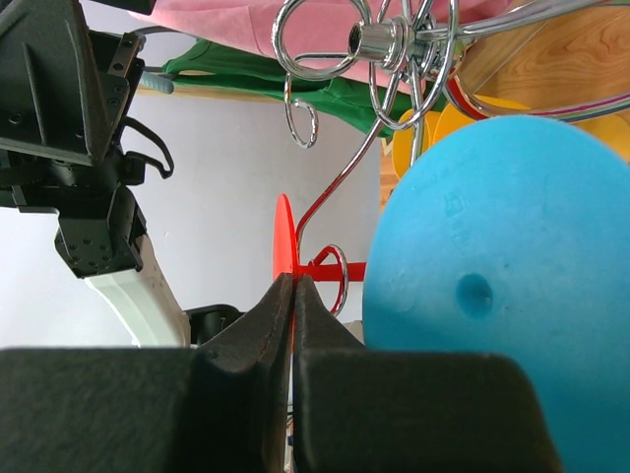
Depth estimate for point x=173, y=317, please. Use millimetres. 442
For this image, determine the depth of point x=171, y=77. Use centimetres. 42.2
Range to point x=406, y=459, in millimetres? 28
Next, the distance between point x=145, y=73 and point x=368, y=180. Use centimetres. 63.7
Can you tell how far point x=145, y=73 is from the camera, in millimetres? 394
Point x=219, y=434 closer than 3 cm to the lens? nope
